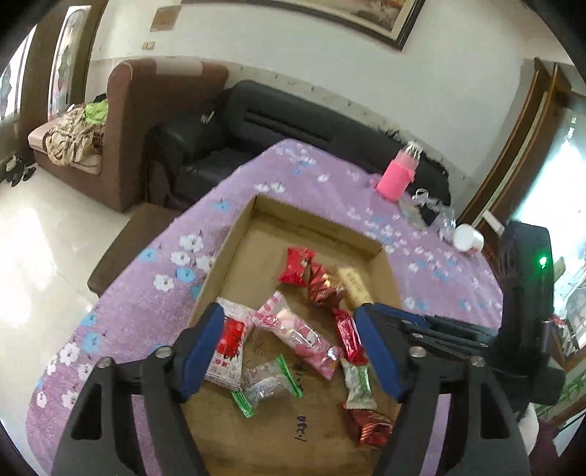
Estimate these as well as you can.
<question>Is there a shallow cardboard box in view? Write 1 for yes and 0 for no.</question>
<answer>1</answer>
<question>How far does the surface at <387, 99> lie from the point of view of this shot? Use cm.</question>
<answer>The camera is 129.7 centimeters from the surface at <387, 99>.</answer>
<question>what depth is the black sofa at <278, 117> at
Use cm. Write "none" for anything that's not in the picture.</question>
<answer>Roughly 131.3 centimeters.</answer>
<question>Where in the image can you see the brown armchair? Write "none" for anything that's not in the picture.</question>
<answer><147, 110></answer>
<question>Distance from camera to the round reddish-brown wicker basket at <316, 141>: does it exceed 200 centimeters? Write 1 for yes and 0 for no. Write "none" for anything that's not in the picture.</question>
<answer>none</answer>
